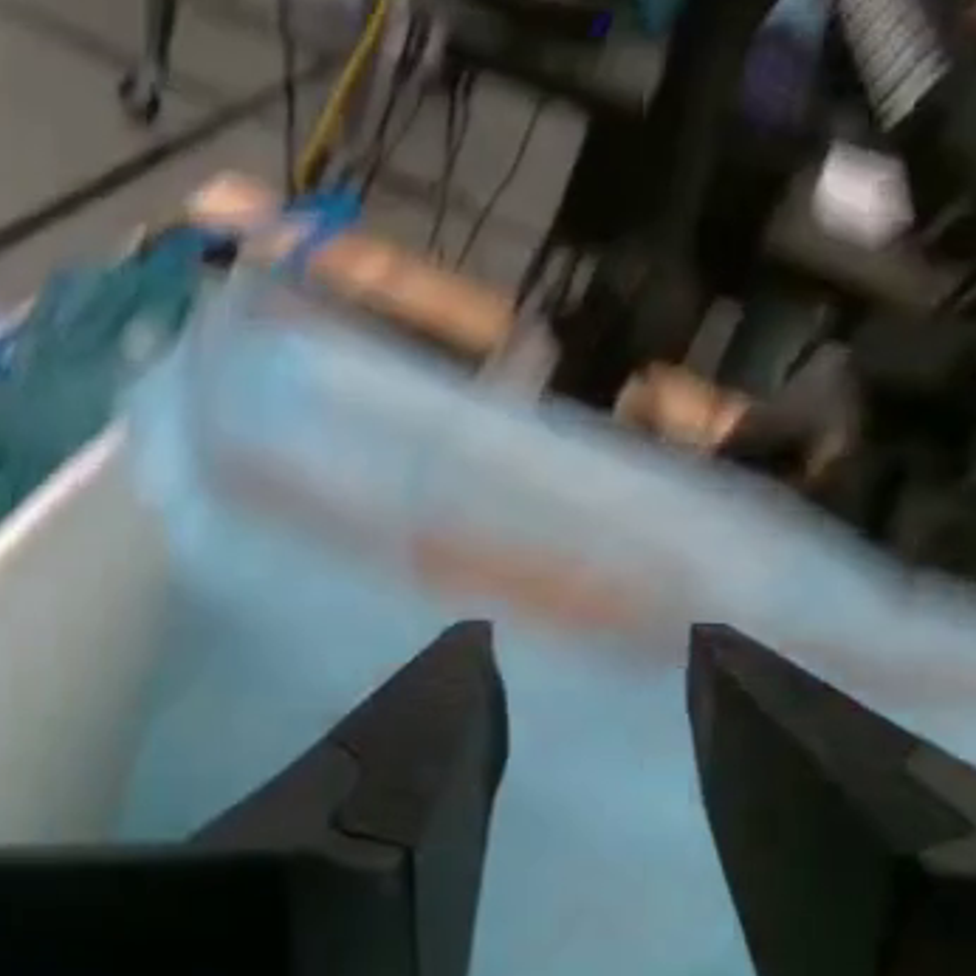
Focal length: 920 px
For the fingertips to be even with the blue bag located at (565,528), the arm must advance 152 millimeters.
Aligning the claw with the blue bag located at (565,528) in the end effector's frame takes 4 millimeters to the right and 41 millimeters down.
